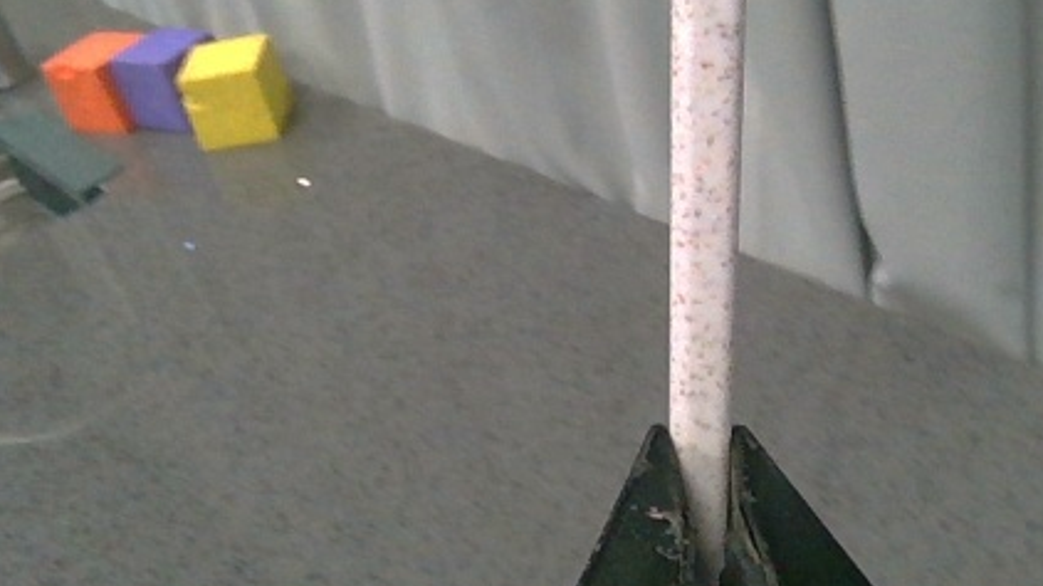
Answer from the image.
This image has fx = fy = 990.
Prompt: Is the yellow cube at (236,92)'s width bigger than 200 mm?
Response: No

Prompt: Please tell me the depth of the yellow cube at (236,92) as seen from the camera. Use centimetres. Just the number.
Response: 74.0

